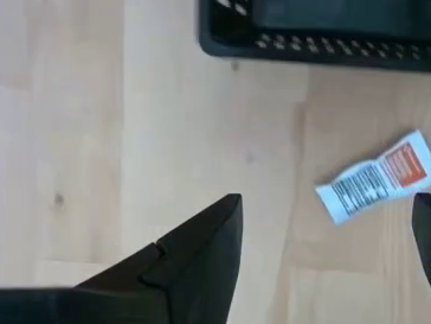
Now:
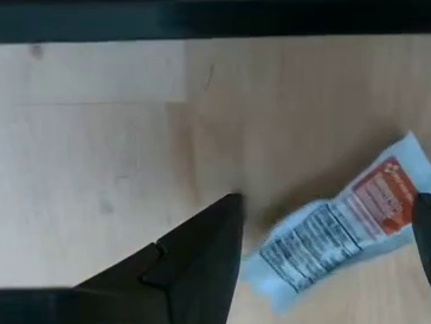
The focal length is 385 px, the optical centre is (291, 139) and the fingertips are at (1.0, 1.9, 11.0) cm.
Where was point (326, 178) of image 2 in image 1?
[371, 150]
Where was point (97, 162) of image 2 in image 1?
[252, 131]
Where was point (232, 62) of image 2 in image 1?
[332, 84]
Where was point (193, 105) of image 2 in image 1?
[309, 104]
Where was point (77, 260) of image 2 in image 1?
[225, 185]
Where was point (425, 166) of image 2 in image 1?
[426, 151]
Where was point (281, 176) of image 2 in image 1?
[347, 146]
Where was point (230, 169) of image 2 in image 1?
[321, 140]
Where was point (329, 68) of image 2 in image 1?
[379, 92]
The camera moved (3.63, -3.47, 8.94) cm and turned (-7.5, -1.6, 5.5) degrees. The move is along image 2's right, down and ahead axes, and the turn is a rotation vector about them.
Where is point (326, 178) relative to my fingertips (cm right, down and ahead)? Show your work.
In image 1: (371, 150)
Lens distortion: small
Corrected for the turn = (371, 150) rotated by (7.5, 1.6, -5.5) degrees = (381, 91)
Disparity in y = 91 - 178 = -87 px
Pixels from centre = 91 - 139 = -48 px
Depth = (focal length * move down - pixels from centre * move ahead) / disparity = (385 * (-3.47) - (-48) * 8.94) / (-87) = (-1335.95 - (-429.12)) / (-87) = -906.83 / (-87) = 10.4 cm
Right of the camera = (x - centre x) * depth / focal length = (326 - 291) * 10.4 / 385 = 0.9 cm
Down from the camera = (y - centre y) * depth / focal length = (178 - 139) * 10.4 / 385 = 1.1 cm
From the fingertips = (right, down, depth) - fingertips = (0.9, 1.1, 10.4) - (1.0, 1.9, 11.0) = (-0.1, -0.8, -0.6) cm
Between the fingers? yes
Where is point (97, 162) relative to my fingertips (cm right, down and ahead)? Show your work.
In image 1: (252, 131)
Lens distortion: small
Corrected for the turn = (252, 131) rotated by (7.5, 1.6, -5.5) degrees = (259, 84)
Disparity in x = 259 - 97 = 162 px
Pixels from centre = 259 - 291 = -32 px
Depth = (focal length * move right - pixels from centre * move ahead) / disparity = (385 * 3.63 - (-32) * 8.94) / 162 = (1397.55 - (-286.08)) / 162 = 1683.63 / 162 = 10.4 cm
Right of the camera = (x - centre x) * depth / focal length = (97 - 291) * 10.4 / 385 = -5.2 cm
Down from the camera = (y - centre y) * depth / focal length = (162 - 139) * 10.4 / 385 = 0.6 cm
From the fingertips = (right, down, depth) - fingertips = (-5.2, 0.6, 10.4) - (1.0, 1.9, 11.0) = (-6.2, -1.3, -0.6) cm
Between the fingers? no
